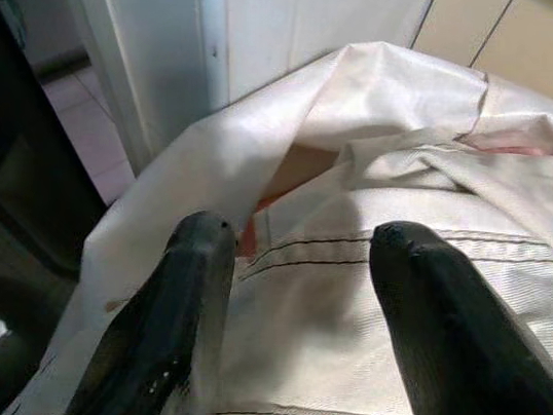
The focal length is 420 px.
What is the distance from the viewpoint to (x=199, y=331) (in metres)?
0.066

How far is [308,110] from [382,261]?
6.42 inches

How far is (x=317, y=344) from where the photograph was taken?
0.125 meters

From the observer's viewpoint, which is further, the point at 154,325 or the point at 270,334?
the point at 270,334

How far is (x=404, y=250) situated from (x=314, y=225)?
0.062 meters

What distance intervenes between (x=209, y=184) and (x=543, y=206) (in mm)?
162

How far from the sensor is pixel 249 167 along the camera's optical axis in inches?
9.36

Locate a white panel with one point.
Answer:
(302, 4)

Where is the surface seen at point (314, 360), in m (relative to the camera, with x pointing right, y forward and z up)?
(0.011, 0.124, -0.045)

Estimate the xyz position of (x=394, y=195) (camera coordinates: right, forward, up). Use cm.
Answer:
(4.5, 15.8, 0.5)

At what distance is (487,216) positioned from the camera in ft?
0.529

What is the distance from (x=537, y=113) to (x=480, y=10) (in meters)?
0.102

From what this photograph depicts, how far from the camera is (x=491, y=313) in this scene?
0.065 metres

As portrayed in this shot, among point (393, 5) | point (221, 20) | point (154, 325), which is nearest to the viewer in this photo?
point (154, 325)

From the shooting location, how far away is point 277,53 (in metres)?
0.249

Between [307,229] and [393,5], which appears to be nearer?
[307,229]

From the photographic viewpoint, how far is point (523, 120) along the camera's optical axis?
228mm

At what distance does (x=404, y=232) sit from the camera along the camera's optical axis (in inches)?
3.67
